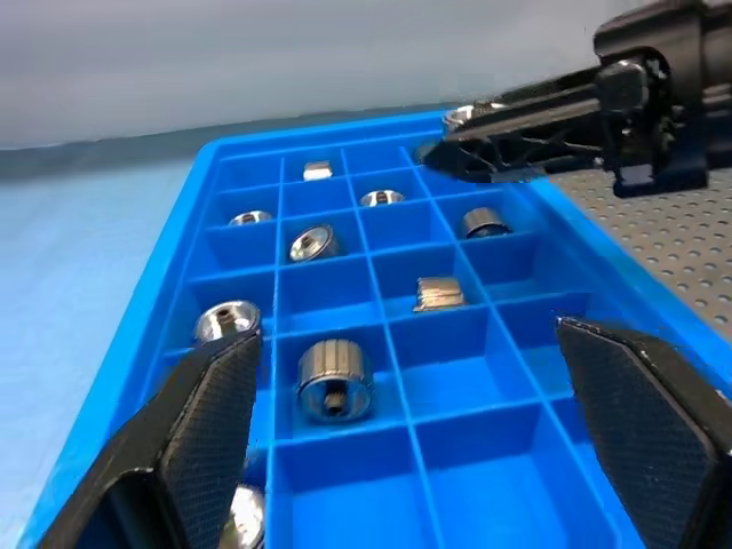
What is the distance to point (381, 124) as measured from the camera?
387 mm

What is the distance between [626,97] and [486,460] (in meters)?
0.146

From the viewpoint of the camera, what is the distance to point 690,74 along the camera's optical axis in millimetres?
137

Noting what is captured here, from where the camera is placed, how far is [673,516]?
67mm

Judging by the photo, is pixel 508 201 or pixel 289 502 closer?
pixel 289 502

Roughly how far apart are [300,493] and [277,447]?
32 mm

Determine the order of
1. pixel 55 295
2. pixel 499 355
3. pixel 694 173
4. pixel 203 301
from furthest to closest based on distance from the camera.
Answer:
1. pixel 55 295
2. pixel 203 301
3. pixel 499 355
4. pixel 694 173

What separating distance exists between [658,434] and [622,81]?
0.121 meters

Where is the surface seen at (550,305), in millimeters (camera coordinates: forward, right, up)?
(216, 88, -13)

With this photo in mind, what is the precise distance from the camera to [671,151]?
0.496 feet

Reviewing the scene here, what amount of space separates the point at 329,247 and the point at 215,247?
0.079 m

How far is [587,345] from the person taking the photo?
0.092m

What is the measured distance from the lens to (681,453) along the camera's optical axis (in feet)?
0.211

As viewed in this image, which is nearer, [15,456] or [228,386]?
[228,386]

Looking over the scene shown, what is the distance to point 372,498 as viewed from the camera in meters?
0.178

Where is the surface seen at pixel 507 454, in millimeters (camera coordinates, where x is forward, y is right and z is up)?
(186, 58, -74)

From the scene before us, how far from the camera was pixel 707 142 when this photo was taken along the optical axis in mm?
145

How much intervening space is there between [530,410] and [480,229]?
13.4 cm

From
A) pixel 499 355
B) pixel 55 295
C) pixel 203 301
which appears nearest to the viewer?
pixel 499 355

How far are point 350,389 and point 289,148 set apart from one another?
9.76 inches

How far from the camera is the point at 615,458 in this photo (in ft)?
0.271

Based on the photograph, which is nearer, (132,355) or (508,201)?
(132,355)

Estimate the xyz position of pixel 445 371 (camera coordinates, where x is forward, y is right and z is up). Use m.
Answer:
(0.226, 0.039, -0.047)
